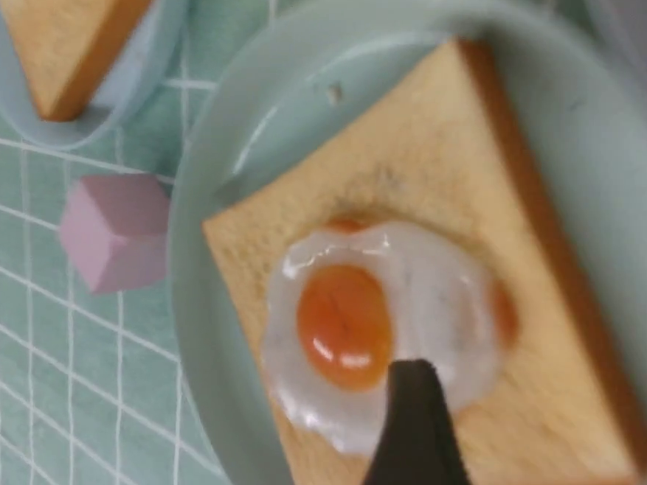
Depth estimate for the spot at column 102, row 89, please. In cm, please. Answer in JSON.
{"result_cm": 32.2}
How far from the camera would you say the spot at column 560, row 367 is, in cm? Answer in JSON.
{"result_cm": 16.0}
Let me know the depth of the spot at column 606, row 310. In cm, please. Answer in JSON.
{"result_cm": 17.1}
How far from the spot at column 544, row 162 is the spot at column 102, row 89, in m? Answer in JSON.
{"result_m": 0.225}
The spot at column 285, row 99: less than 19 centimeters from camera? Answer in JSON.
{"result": false}
